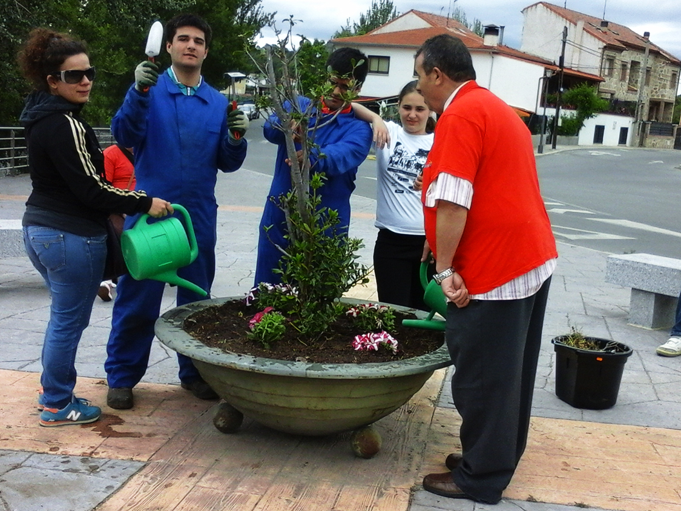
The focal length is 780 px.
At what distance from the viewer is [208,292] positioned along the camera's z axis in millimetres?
4116

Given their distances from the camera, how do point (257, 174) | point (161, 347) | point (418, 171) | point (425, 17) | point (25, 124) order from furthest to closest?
point (425, 17) > point (257, 174) > point (161, 347) > point (418, 171) > point (25, 124)

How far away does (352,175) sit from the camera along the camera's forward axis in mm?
4018

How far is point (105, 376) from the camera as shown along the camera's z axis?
4339mm

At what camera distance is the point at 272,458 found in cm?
333

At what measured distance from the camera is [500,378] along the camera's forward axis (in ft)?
9.45

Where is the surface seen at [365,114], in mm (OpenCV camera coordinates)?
(129, -716, 3932)

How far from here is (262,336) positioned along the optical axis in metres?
3.27

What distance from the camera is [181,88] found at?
3.78 m

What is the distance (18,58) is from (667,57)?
7291 cm

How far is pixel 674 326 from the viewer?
5.37 meters

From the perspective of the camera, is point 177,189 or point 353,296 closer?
point 177,189

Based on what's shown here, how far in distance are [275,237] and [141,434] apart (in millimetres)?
1150

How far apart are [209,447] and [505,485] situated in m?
1.29

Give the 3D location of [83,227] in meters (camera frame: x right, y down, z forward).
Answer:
(-1.11, -0.12, 3.42)

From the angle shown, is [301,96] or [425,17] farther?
[425,17]

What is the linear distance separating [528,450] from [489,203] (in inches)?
54.9

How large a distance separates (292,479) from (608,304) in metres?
4.47

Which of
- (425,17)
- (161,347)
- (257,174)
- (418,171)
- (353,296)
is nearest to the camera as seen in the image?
(418,171)

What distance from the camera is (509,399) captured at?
2.91 metres

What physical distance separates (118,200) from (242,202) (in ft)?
33.2

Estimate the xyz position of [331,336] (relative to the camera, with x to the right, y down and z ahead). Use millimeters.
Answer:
(-40, 360, 3468)

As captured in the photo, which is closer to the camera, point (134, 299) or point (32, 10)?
point (134, 299)
